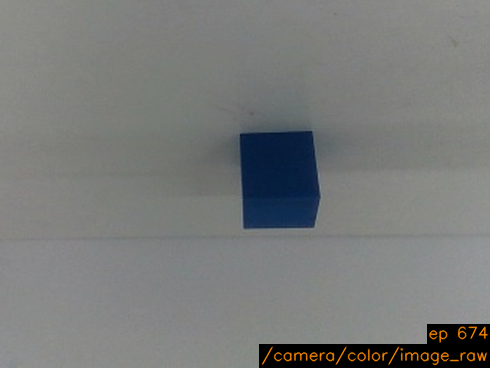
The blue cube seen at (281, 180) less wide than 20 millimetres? No.
